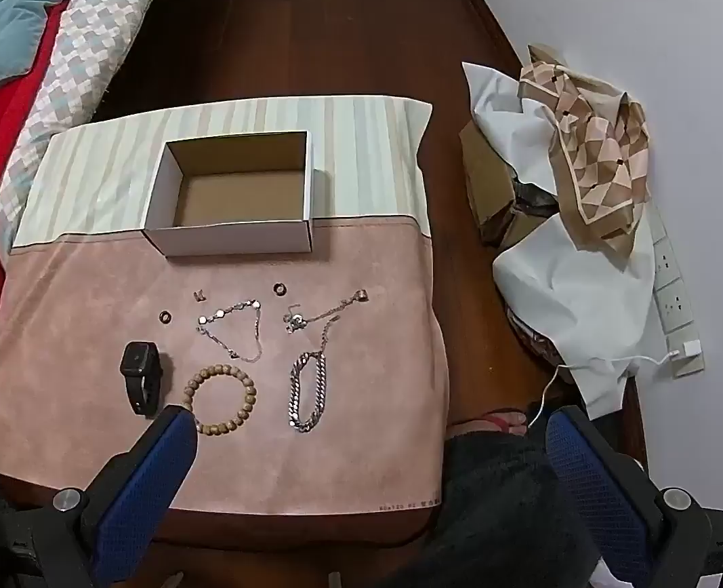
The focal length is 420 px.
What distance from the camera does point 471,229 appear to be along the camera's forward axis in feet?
3.264

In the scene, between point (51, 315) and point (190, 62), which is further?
point (190, 62)

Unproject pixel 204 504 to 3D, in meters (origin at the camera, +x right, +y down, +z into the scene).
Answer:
(-0.161, 0.214, 0.365)

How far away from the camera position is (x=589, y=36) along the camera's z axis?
0.751m

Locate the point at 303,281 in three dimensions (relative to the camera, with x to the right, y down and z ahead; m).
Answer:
(-0.064, -0.014, 0.454)

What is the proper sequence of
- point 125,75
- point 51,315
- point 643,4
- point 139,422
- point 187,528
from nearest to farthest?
point 187,528, point 139,422, point 51,315, point 643,4, point 125,75

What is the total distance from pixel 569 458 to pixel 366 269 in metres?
0.378

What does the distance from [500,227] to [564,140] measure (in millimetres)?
257

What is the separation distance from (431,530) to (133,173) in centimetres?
57.1

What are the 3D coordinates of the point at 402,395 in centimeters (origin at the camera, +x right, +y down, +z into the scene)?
(4.2, 10.4, 41.6)

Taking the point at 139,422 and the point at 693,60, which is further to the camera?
the point at 693,60

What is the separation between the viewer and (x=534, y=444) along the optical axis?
1.387ft

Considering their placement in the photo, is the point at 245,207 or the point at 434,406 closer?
the point at 434,406

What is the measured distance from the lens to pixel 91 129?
0.526 meters

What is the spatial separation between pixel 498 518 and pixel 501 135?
75.6 centimetres

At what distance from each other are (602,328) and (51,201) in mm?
963

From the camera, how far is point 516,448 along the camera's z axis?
43.4 cm

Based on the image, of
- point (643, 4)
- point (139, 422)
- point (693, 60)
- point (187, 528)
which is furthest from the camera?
point (643, 4)

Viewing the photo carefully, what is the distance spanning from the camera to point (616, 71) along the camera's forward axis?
2.286 ft

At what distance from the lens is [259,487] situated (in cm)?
37.6

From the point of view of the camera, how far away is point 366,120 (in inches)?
21.26

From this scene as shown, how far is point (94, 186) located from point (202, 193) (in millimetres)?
180

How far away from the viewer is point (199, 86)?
1.143 meters
